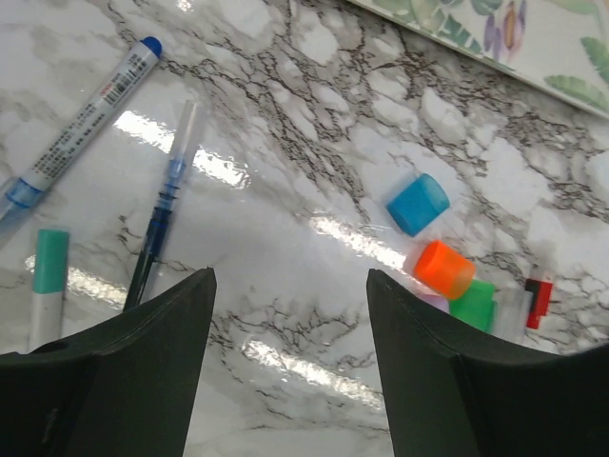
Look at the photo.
Query: How much more forward travel do the fingers need to be level with the green cap near <51, 248>?
Result: 2.8cm
Query: what depth is the blue cap near <422, 202> at
Result: 22.0cm
Query: how far left-right is the blue cap near <422, 202> relative to the hand
Result: 7.4cm to the right
